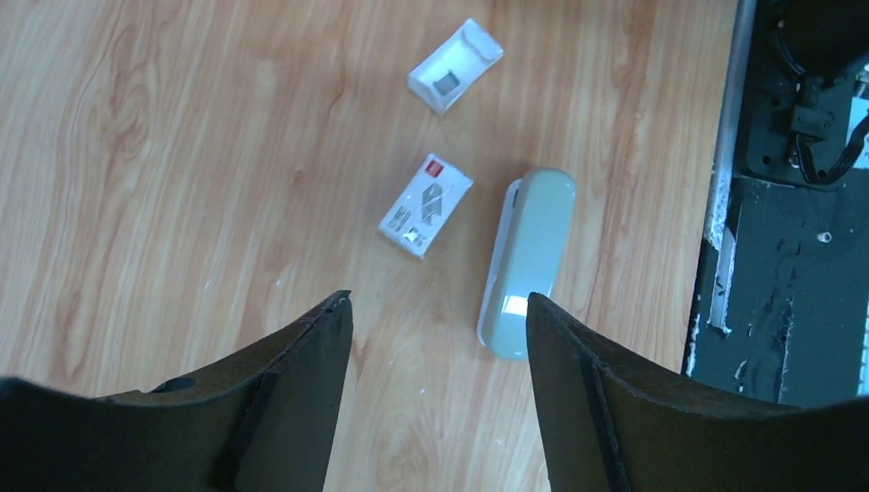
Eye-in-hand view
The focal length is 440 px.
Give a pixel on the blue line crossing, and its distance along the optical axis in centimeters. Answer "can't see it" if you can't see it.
can't see it

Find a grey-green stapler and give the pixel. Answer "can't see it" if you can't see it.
<528, 261>

